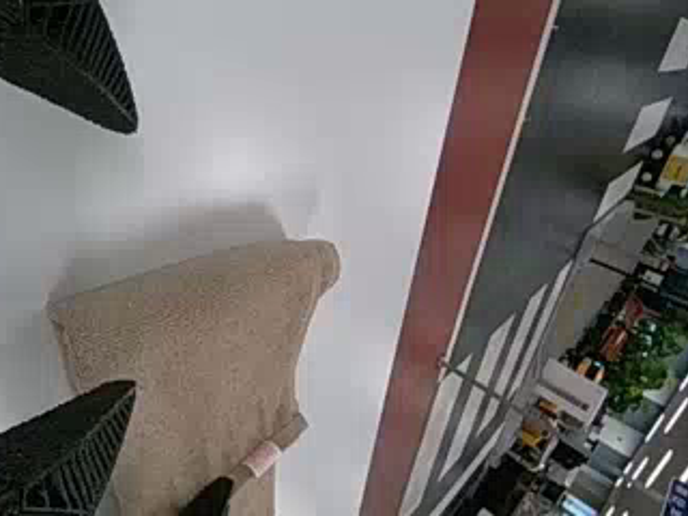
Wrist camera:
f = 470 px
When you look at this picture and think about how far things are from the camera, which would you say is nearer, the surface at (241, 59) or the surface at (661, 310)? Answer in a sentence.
Measured from the camera, the closer of the surface at (241, 59) and the surface at (661, 310) is the surface at (241, 59).
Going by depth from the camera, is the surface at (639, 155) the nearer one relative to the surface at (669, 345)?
yep
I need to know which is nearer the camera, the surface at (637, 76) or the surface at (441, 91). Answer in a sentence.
When the surface at (637, 76) and the surface at (441, 91) are compared by distance to the camera, the closer is the surface at (441, 91).
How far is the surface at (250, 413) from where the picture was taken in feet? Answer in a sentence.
The distance between the lens and the surface at (250, 413) is 1.2 ft.
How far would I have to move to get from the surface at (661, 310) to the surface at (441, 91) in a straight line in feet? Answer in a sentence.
The estimated distance from the surface at (441, 91) to the surface at (661, 310) is 48.4 ft.
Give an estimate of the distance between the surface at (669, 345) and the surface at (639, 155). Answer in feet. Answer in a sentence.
The distance separating the surface at (669, 345) and the surface at (639, 155) is roughly 22.7 ft.
